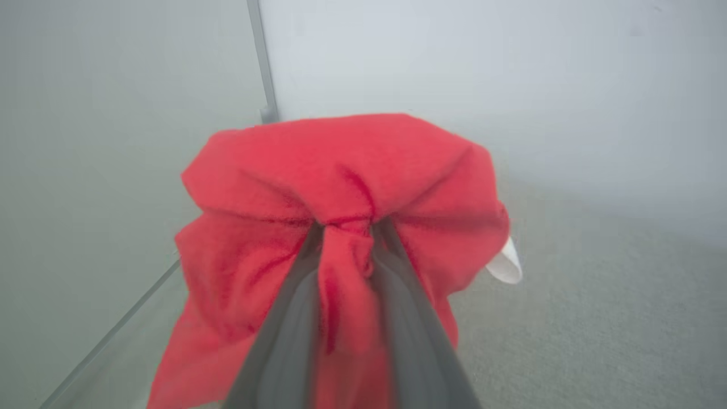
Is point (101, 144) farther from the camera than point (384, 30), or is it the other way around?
point (384, 30)
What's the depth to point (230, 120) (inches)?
23.0
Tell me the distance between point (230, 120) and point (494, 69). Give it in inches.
20.1
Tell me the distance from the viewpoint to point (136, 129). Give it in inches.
16.3
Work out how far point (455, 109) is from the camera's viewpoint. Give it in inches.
19.6
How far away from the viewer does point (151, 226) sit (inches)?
19.2
